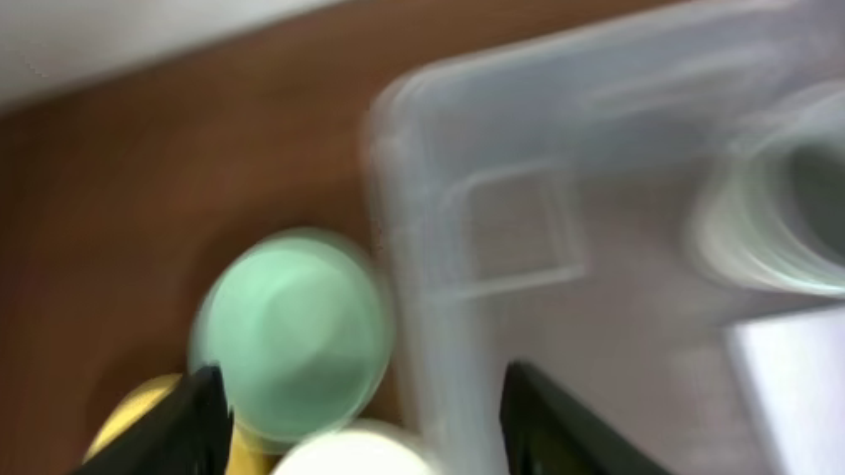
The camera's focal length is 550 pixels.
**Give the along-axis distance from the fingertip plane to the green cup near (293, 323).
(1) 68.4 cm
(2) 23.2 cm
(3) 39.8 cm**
2

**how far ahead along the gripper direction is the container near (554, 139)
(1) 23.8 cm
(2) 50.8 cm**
1

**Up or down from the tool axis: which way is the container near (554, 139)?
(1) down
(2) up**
1

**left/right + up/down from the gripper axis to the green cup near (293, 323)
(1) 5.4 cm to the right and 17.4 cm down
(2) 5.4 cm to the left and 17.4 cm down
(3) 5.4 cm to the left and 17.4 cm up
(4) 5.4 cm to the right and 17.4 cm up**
2

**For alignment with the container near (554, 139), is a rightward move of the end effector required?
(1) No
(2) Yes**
2

